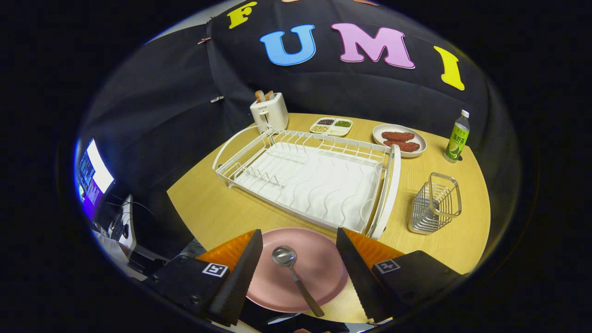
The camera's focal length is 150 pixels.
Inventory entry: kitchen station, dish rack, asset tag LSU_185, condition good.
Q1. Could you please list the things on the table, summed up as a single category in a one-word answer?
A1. Kitchenware

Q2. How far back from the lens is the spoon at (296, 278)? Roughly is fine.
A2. Approx. 7 in

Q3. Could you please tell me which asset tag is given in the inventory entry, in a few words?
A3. Asset tag LSU_185

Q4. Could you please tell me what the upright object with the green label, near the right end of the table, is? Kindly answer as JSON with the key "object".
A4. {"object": "bottle"}

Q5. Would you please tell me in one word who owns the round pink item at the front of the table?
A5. Unknown

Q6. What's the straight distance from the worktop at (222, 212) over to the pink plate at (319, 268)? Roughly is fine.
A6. Approx. 11 in

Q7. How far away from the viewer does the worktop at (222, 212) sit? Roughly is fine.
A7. Approx. 13 in

